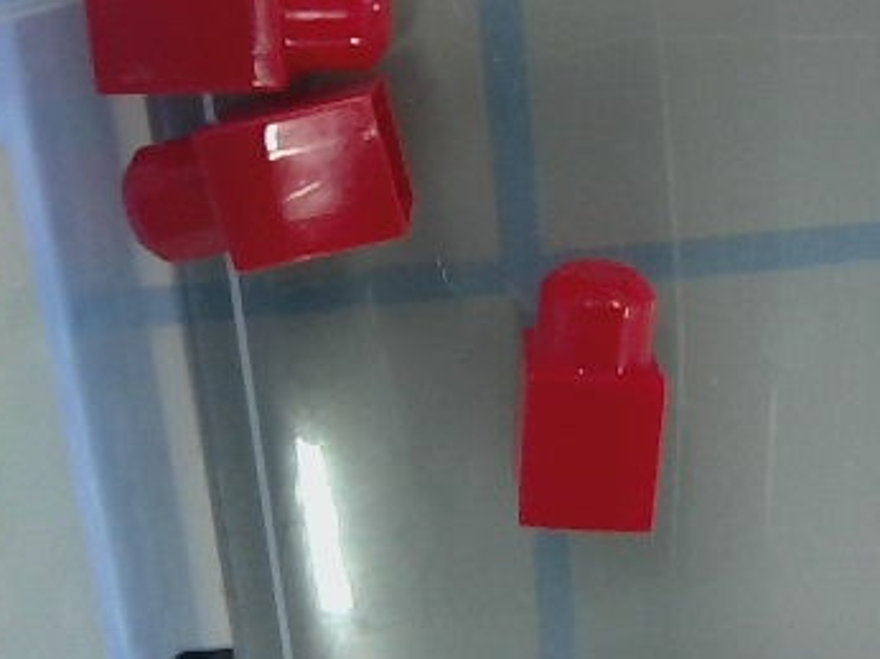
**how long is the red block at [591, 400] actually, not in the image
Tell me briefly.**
I'd say 0.063 metres.

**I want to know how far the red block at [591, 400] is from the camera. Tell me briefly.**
That's 0.269 metres.

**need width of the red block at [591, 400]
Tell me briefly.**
Close to 0.032 metres.

